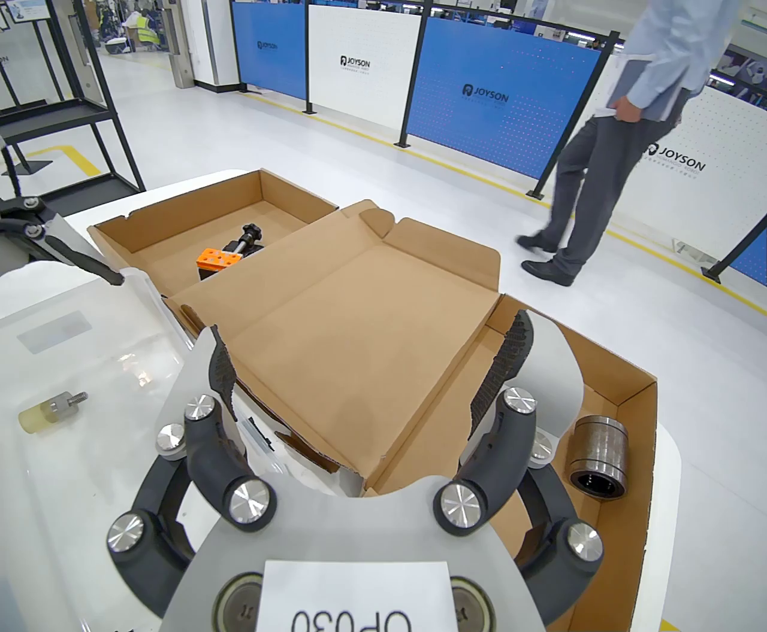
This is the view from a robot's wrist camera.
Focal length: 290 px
Prompt: Any idea how wide the steel bearing at pixel (597, 458) is (mm)?
Response: 57 mm.

Prompt: Need depth of the steel bearing at pixel (597, 458) from the camera. In mm, please.
Response: 271 mm.

Prompt: How long do you think the steel bearing at pixel (597, 458) is (mm)?
Response: 84 mm.

Prompt: How far does the camera sit from the small cream stud at pixel (51, 410) (mm)?
Response: 299 mm.

